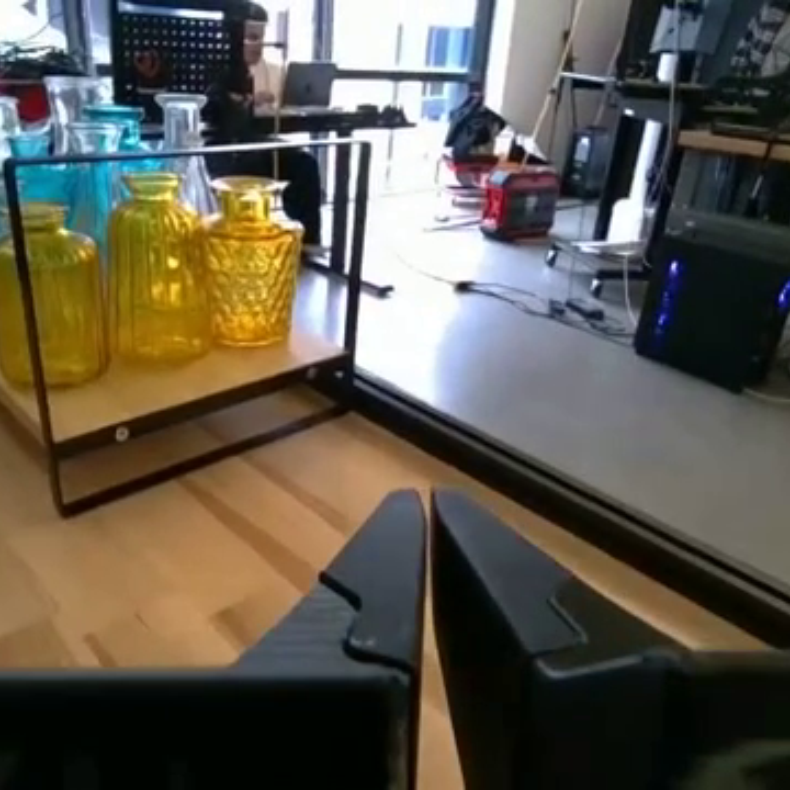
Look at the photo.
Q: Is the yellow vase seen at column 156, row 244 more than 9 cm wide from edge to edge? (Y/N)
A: N
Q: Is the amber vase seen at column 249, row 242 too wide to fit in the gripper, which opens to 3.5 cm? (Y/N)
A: Y
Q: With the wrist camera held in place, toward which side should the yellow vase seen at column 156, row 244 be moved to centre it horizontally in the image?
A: right
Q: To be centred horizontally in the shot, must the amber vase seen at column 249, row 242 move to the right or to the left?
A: right
